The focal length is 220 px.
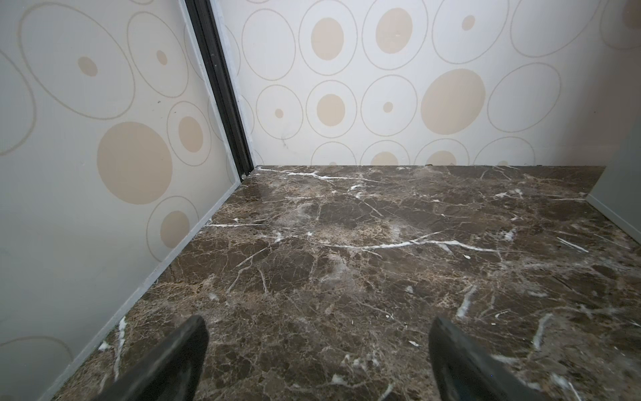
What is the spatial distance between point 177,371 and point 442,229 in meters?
0.301

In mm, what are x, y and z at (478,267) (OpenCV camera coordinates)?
(172, 67, 241)

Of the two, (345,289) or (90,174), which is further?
(90,174)

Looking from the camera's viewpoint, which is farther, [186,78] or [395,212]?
[186,78]

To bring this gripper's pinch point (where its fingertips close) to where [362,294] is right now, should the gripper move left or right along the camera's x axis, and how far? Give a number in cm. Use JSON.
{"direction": "right", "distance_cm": 4.7}

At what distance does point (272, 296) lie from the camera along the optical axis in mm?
238

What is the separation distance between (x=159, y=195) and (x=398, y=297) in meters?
0.360

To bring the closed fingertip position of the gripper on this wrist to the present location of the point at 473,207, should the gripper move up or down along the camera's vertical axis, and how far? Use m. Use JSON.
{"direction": "up", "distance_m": 0.042}

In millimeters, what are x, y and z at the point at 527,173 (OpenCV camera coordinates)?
(351, -42, 375)

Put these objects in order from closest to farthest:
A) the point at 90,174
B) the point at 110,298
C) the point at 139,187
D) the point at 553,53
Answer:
the point at 90,174 < the point at 110,298 < the point at 139,187 < the point at 553,53

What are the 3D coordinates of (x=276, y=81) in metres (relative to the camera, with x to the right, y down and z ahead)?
(-0.082, -0.222, 0.449)

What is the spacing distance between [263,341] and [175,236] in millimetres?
266

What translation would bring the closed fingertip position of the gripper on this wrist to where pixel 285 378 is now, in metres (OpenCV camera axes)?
(-0.025, 0.081, 0.084)

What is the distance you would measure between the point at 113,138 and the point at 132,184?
0.191 ft

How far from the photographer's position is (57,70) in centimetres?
22.9

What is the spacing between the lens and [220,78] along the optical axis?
1.427 feet

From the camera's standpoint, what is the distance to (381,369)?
0.176 m

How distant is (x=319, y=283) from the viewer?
0.806ft

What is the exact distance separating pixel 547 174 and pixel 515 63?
0.176 metres

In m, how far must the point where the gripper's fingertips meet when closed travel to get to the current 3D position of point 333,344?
0.121

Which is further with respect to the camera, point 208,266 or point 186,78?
point 186,78

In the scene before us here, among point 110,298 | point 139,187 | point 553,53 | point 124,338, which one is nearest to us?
point 124,338

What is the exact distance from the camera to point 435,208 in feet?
1.073

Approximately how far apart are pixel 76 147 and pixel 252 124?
304mm

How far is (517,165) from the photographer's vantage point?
43.5 cm

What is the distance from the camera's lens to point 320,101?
0.452m

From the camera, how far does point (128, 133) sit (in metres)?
0.299
